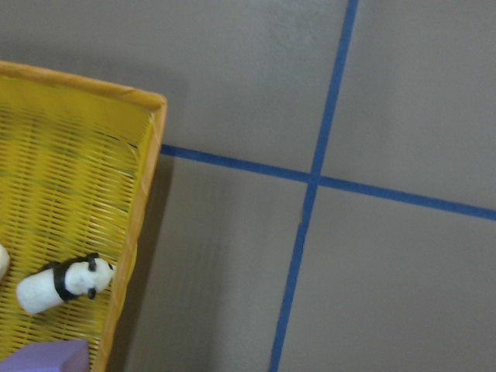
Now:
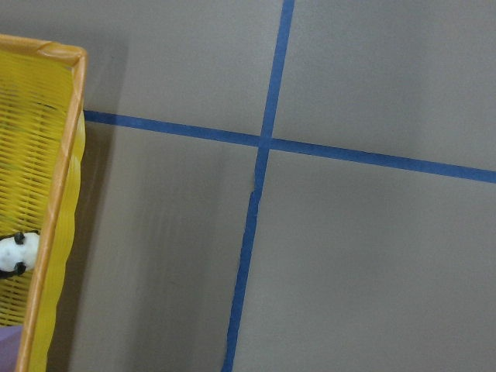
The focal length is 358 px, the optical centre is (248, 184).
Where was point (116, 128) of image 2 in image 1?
[174, 159]
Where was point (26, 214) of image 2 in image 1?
[86, 237]
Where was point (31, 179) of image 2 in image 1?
[92, 204]
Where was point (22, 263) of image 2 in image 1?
[94, 288]
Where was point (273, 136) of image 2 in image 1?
[321, 174]
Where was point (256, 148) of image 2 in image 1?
[305, 184]
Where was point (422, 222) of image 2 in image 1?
[451, 257]
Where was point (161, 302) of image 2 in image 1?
[212, 322]
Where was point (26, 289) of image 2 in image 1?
[85, 308]
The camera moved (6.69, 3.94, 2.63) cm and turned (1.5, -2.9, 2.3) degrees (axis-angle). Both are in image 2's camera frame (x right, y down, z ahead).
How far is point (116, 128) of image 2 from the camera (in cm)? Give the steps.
Same point in image 1: (174, 159)
Lens distortion: small
With the camera's turn undone = (174, 159) rotated by (-1.5, 2.9, -2.3) degrees = (192, 171)
Parallax in x = 192 - 116 = 76 px
Pixels from centre = 192 - 248 = -56 px
Depth = (focal length * move right - pixels from centre * move ahead) / parallax = (358 * 6.69 - (-56) * 2.63) / 76 = (2395.02 - (-147.28)) / 76 = 2542.3 / 76 = 33.5 cm
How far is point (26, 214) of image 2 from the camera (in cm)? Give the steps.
Same point in image 1: (86, 237)
Lens distortion: small
With the camera's turn undone = (86, 237) rotated by (-1.5, 2.9, -2.3) degrees = (109, 251)
Parallax in x = 109 - 26 = 83 px
Pixels from centre = 109 - 248 = -139 px
Depth = (focal length * move right - pixels from centre * move ahead) / parallax = (358 * 6.69 - (-139) * 2.63) / 83 = (2395.02 - (-365.57)) / 83 = 2760.59 / 83 = 33.3 cm
